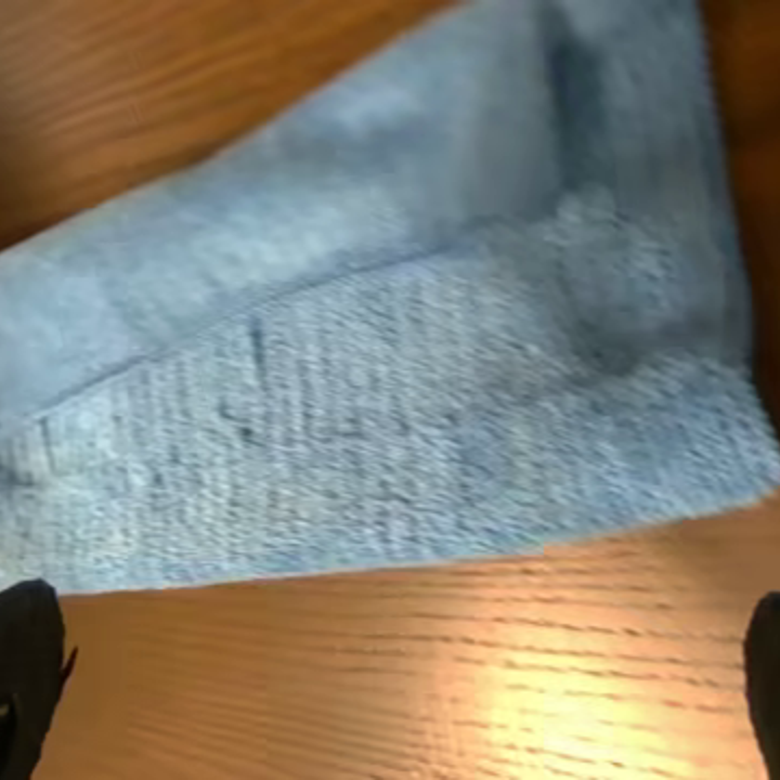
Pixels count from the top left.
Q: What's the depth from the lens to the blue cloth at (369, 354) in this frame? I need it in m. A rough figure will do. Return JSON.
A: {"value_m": 0.18}
